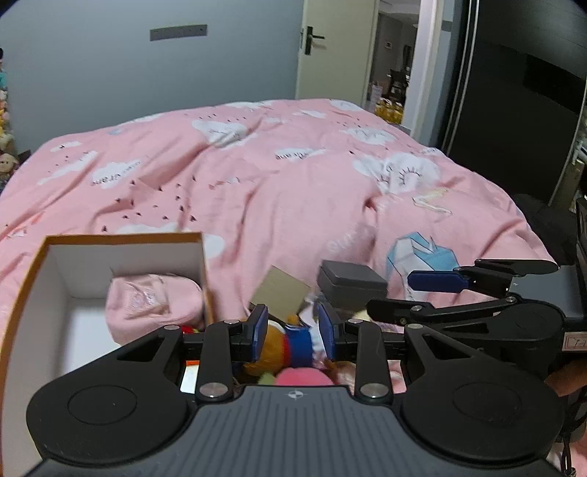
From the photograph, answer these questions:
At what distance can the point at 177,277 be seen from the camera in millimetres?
333

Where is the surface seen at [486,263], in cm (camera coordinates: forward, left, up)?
(19.0, -16.1, -1.6)

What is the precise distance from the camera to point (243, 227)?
0.457 m

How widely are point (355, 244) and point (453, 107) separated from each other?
78.91 inches

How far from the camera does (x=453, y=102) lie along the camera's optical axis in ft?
5.396

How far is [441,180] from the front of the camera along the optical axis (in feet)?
1.766

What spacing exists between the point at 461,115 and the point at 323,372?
2125mm

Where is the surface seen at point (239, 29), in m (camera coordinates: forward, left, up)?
(1.578, 0.421, 1.636)

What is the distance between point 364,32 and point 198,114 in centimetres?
209.1

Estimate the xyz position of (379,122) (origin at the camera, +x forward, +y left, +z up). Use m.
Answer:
(1.206, -0.412, 0.604)

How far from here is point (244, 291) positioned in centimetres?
37.9

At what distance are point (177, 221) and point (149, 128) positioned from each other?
1.568 feet

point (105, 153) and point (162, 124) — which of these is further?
point (162, 124)

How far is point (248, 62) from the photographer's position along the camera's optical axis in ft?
5.820

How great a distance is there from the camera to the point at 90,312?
29.5 centimetres

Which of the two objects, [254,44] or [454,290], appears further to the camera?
[254,44]

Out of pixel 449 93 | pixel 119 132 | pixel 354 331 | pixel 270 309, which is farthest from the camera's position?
pixel 449 93

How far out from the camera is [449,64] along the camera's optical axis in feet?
4.929

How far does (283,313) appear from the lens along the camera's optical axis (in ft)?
1.103

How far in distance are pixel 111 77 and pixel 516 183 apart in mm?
2855

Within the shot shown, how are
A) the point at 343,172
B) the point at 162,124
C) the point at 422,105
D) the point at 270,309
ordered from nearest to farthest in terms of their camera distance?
the point at 270,309, the point at 343,172, the point at 162,124, the point at 422,105

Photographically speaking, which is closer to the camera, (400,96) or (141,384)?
(141,384)

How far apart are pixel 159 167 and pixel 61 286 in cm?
38.0
